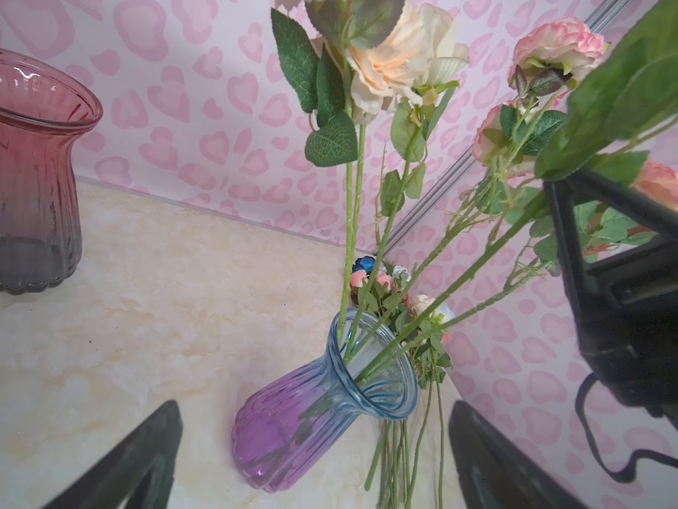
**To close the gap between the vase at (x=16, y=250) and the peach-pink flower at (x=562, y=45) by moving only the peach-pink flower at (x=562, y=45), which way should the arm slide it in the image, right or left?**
Left

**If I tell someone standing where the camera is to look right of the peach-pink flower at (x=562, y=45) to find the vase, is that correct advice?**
No

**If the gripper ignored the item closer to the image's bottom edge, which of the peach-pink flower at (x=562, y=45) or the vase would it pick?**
The peach-pink flower

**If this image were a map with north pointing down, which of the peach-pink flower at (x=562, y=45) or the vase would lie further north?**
The vase

